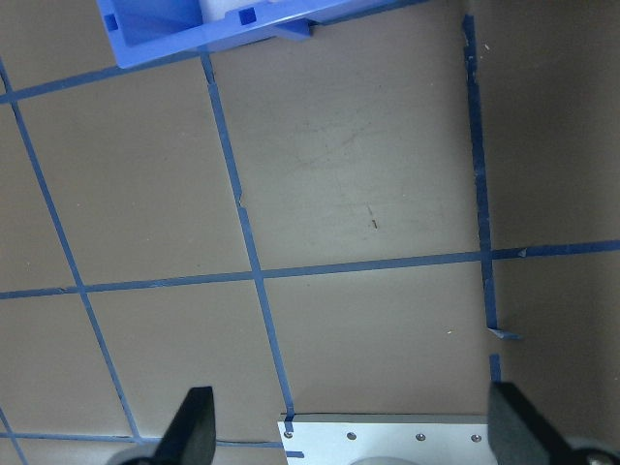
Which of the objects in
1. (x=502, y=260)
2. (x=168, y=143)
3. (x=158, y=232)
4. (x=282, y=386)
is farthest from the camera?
(x=282, y=386)

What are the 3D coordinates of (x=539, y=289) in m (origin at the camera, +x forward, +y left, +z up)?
(0.434, -0.219, -0.053)

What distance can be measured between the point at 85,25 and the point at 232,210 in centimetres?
23.5

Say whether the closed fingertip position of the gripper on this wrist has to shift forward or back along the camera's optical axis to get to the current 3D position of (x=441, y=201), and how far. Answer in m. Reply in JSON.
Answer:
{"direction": "forward", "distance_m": 0.268}

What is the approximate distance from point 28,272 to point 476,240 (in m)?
0.546

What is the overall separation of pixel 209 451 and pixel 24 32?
509 mm

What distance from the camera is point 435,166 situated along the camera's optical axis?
41.8 centimetres

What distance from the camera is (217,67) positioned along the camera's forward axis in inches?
17.08

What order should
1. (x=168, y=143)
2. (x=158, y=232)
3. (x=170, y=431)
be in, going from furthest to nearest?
(x=158, y=232) → (x=168, y=143) → (x=170, y=431)

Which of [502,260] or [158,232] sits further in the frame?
[158,232]

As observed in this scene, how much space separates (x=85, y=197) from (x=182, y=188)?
0.126 metres

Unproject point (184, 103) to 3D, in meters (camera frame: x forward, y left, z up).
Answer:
(0.453, 0.129, 0.132)

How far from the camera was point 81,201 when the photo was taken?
523 mm

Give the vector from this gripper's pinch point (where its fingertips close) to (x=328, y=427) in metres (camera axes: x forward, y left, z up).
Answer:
(0.379, -0.007, -0.175)

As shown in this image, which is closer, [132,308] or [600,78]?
[600,78]

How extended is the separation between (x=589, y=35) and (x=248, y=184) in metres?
0.327

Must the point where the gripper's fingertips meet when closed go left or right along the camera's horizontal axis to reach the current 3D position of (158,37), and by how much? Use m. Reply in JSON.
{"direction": "left", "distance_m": 0.129}

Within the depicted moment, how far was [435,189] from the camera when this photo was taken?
16.74 inches

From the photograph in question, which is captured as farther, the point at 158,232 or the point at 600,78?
the point at 158,232

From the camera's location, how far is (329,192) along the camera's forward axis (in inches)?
17.72

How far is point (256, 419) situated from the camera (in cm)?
57.3

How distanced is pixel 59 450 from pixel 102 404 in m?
0.144

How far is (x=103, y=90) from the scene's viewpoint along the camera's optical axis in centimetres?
46.9

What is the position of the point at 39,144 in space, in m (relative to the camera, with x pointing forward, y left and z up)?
(0.510, 0.311, 0.102)

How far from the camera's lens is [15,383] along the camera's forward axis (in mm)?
657

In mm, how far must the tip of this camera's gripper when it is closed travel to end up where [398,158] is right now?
301

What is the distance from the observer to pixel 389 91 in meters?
0.406
